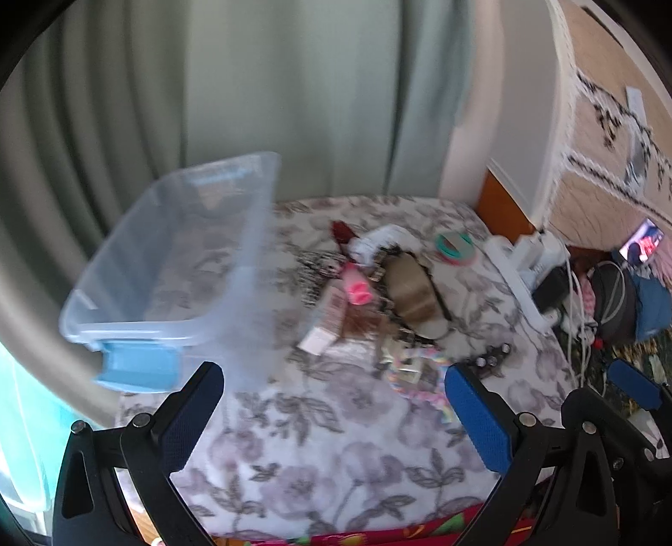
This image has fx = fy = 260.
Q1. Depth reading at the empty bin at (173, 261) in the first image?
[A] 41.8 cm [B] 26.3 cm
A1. A

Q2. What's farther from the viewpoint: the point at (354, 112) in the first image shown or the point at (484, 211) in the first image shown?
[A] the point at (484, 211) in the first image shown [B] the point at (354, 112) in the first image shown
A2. A

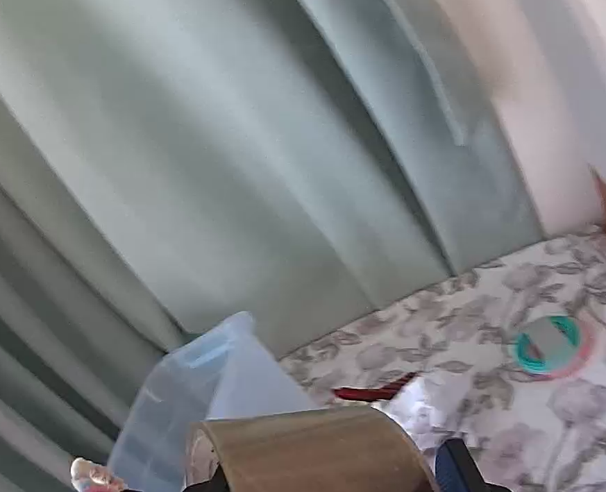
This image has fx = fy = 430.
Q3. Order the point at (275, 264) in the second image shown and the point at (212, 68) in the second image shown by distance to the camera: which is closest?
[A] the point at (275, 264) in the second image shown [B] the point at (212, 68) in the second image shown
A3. B

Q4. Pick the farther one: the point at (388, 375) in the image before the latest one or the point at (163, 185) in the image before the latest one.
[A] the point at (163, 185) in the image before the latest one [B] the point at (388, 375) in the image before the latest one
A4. A

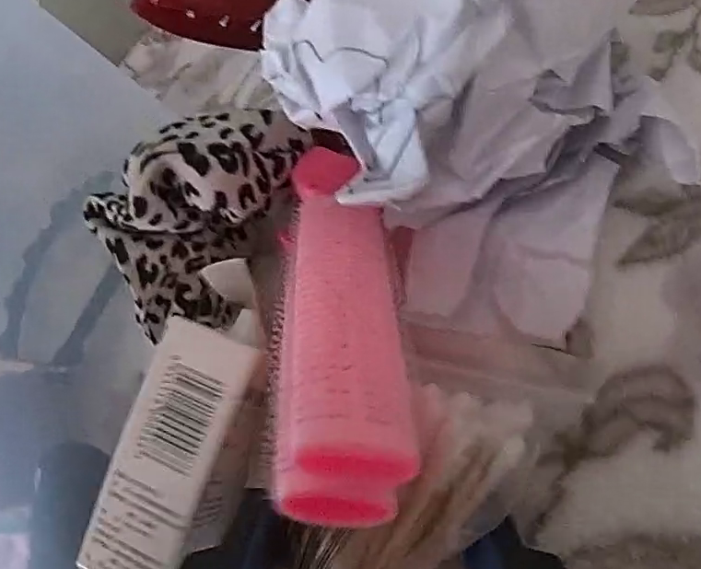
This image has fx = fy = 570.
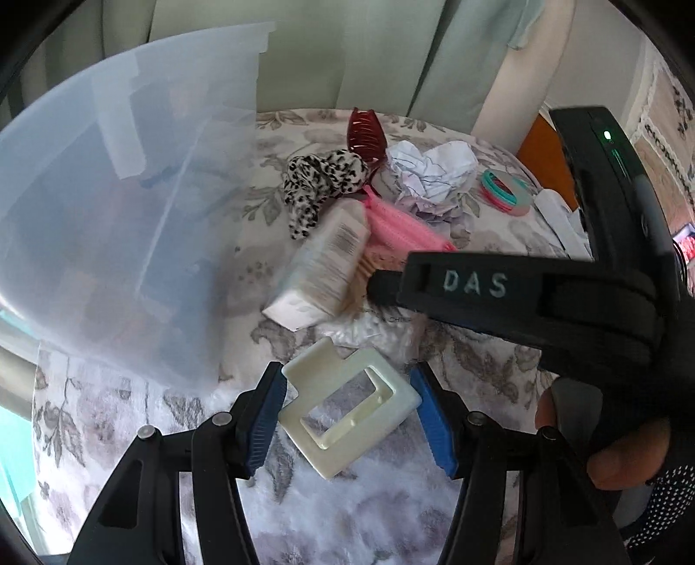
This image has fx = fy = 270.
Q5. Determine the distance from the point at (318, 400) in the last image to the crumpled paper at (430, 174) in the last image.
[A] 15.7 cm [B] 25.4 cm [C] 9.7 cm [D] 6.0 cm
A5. A

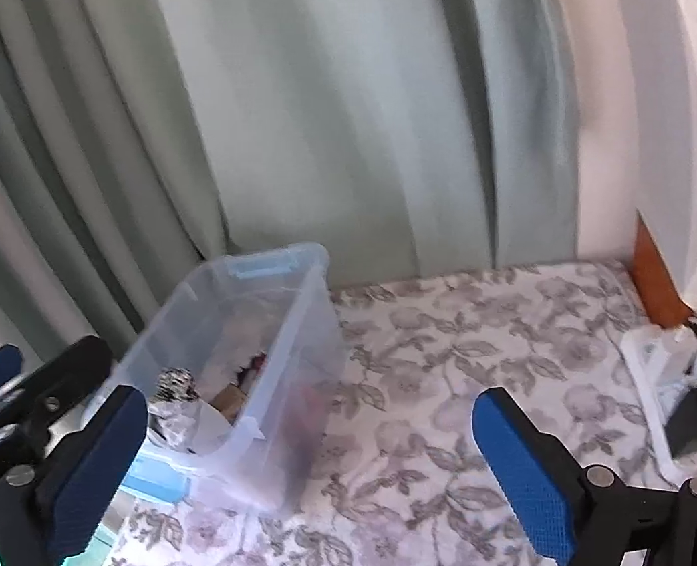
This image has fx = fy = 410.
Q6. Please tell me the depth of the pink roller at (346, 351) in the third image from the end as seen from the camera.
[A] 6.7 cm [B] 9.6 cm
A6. B

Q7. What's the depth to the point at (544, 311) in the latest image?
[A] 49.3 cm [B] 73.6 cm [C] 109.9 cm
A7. A

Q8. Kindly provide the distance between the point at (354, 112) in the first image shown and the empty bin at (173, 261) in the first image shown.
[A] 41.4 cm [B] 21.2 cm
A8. A

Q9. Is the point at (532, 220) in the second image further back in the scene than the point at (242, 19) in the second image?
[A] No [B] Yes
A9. B

